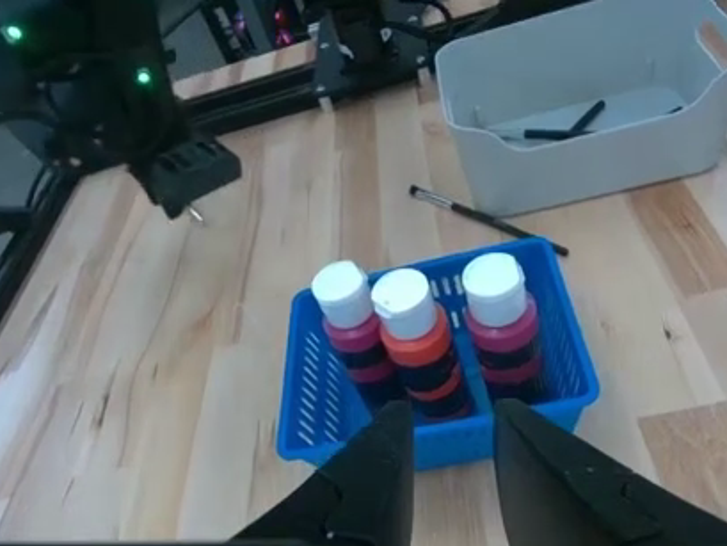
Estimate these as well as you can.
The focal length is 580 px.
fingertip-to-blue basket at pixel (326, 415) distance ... 22.6 centimeters
